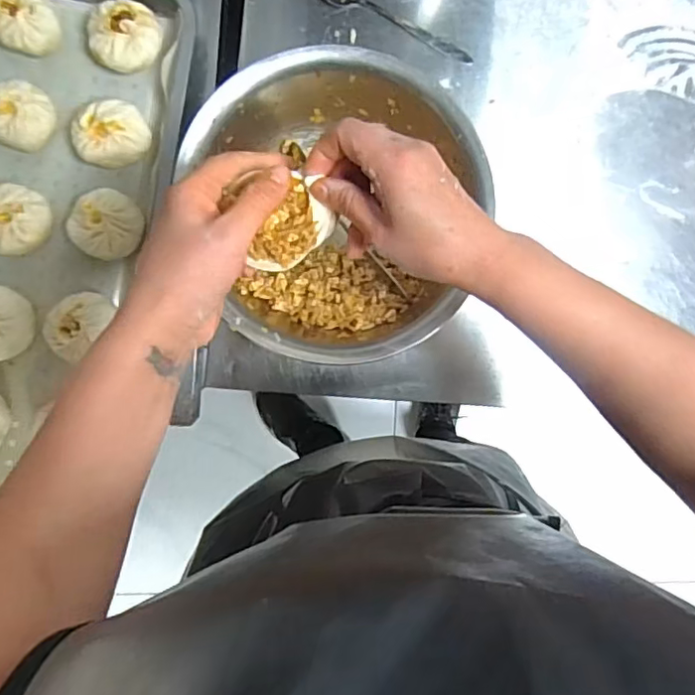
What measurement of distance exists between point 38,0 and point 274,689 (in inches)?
23.13

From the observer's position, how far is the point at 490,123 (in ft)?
1.956

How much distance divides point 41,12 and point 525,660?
23.99 inches

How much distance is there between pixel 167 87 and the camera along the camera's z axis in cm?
54.6

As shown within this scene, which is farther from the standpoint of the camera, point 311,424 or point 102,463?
point 311,424

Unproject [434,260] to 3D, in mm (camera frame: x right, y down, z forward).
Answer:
(53, -53, 344)

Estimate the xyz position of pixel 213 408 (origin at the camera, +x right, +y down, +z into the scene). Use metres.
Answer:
(-0.289, 0.128, 1.361)

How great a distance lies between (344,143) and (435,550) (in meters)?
0.232

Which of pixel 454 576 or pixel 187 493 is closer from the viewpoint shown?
pixel 454 576

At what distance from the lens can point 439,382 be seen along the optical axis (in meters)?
0.606

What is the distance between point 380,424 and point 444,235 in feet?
3.607

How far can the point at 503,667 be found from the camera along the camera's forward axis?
0.682 ft

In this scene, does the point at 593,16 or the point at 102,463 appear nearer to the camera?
the point at 102,463

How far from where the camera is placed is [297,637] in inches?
9.18

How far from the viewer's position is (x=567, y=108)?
1.986ft

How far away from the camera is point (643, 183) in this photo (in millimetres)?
611

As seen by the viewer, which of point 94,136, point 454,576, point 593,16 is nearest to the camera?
point 454,576

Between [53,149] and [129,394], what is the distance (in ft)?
1.137

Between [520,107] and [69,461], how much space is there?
0.532m

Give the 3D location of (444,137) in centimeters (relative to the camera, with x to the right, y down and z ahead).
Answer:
(9.1, -19.7, 52.6)

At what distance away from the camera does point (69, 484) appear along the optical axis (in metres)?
0.326

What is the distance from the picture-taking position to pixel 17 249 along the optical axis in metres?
0.546

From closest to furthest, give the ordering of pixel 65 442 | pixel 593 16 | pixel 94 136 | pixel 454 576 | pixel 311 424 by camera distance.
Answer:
pixel 454 576, pixel 65 442, pixel 94 136, pixel 593 16, pixel 311 424
